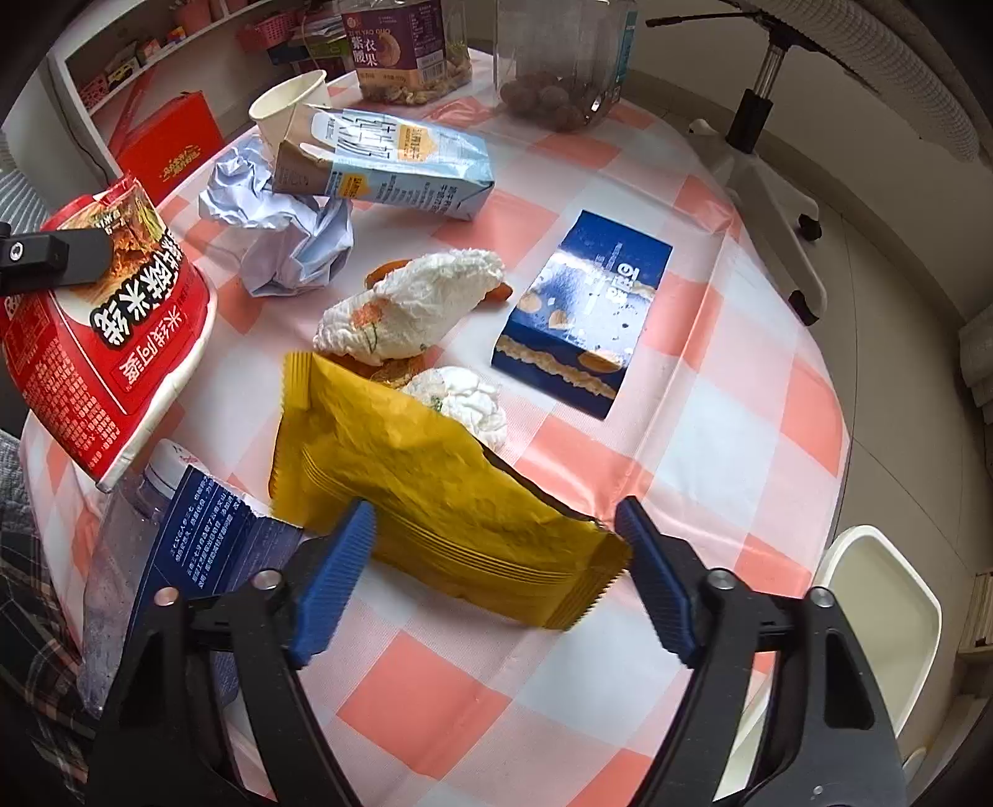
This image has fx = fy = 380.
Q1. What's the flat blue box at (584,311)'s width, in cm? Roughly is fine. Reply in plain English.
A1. Measured across, the flat blue box at (584,311) comes to 6 centimeters.

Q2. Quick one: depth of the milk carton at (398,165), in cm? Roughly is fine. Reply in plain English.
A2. The distance between the lens and the milk carton at (398,165) is 17 centimeters.

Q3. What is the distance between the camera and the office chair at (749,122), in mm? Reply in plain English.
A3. The camera sees the office chair at (749,122) at a depth of 382 millimeters.

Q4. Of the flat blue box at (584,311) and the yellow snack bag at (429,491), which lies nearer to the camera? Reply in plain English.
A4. Looking at the flat blue box at (584,311) and the yellow snack bag at (429,491), what sits nearer the lens is the yellow snack bag.

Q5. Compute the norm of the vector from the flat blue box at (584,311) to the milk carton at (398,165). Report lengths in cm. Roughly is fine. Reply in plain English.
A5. The direct distance between the flat blue box at (584,311) and the milk carton at (398,165) works out to 12 centimeters.

